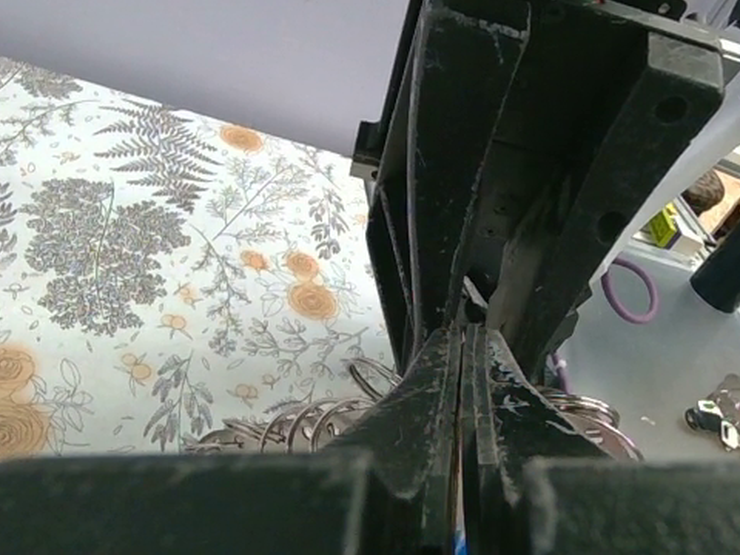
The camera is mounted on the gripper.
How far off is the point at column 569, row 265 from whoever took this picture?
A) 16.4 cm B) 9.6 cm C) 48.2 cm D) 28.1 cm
A)

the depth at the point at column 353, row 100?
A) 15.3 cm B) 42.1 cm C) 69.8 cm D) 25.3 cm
C)

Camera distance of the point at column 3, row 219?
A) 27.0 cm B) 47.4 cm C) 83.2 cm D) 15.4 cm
B)

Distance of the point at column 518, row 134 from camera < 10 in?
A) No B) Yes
B)

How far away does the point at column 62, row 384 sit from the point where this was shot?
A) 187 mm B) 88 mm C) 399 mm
C)

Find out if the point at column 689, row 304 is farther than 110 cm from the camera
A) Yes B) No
B)

